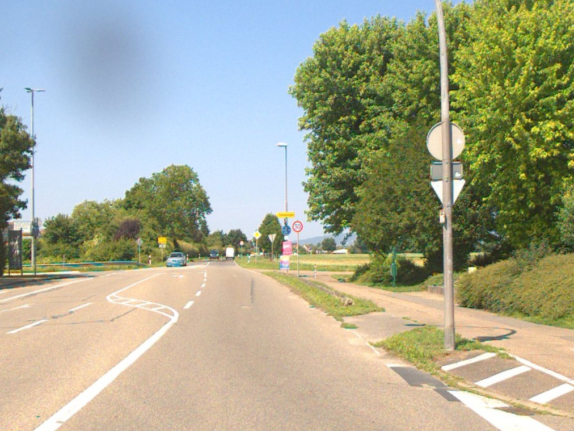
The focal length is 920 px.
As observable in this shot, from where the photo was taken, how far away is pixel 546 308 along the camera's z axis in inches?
814

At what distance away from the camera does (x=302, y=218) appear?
48.4 m

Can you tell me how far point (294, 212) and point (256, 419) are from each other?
165 ft

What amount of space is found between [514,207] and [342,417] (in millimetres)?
31667

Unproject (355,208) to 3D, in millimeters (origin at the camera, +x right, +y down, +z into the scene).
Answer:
(3364, -311, 45206)

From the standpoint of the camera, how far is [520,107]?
37.0 metres

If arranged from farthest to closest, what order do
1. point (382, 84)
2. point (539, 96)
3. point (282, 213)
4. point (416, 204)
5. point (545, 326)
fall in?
point (282, 213) → point (382, 84) → point (416, 204) → point (539, 96) → point (545, 326)

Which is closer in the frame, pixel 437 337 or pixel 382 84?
pixel 437 337

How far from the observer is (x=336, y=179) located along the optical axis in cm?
5157

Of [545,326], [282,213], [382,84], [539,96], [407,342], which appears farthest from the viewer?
[282,213]

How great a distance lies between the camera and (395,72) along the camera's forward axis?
1951 inches

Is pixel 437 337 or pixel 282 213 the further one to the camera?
pixel 282 213

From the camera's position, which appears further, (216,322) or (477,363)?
(216,322)

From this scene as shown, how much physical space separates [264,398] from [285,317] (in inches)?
451

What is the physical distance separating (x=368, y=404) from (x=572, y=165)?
29276 mm

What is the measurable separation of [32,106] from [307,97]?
83.2 ft

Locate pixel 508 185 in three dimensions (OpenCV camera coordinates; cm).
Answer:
(911, -116, 3783)

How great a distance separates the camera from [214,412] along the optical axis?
28.5 ft

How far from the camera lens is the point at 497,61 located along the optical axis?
36.9 meters

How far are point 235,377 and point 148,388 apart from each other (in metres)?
1.43

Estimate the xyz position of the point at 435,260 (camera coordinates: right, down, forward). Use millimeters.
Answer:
(6918, 2018, 42840)

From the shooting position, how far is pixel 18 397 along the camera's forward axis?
9575mm

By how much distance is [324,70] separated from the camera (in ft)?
172
